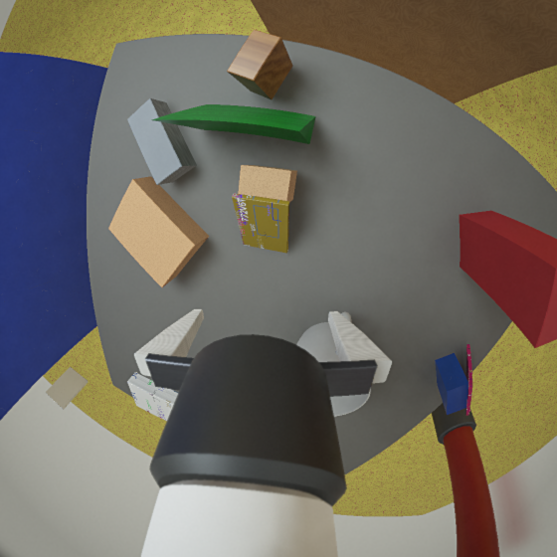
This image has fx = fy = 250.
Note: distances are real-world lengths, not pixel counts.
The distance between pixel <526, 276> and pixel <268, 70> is 25.7cm.
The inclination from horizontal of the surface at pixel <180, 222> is 89 deg.
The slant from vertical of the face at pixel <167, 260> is 90 deg.
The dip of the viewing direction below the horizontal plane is 62 deg.
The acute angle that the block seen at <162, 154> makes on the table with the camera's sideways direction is 64 deg.
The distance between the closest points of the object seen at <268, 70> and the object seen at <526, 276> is 23.3cm.
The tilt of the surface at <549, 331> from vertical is 90 deg.
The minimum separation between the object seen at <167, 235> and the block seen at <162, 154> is 1.6cm.
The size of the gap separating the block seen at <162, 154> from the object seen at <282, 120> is 2.5cm.
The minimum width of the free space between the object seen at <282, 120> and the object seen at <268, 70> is 1.0cm.
